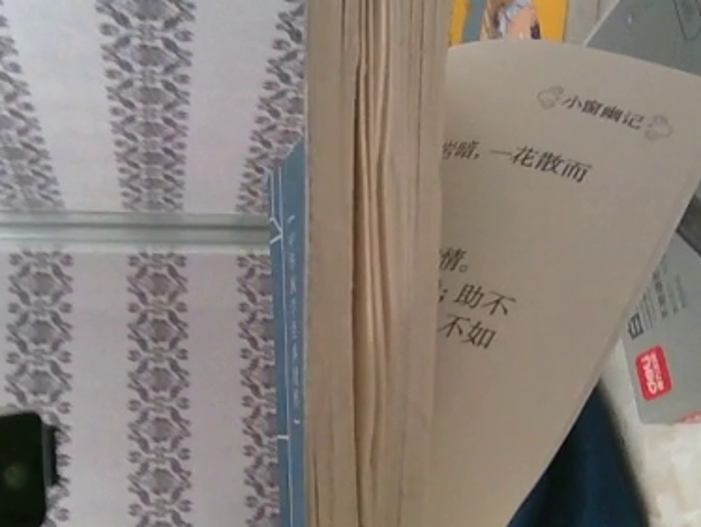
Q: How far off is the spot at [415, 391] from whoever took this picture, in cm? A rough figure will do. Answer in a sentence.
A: I'd say 6cm.
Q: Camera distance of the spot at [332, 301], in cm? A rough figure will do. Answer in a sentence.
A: I'd estimate 6cm.
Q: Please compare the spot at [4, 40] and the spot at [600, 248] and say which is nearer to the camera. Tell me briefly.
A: The spot at [600, 248].
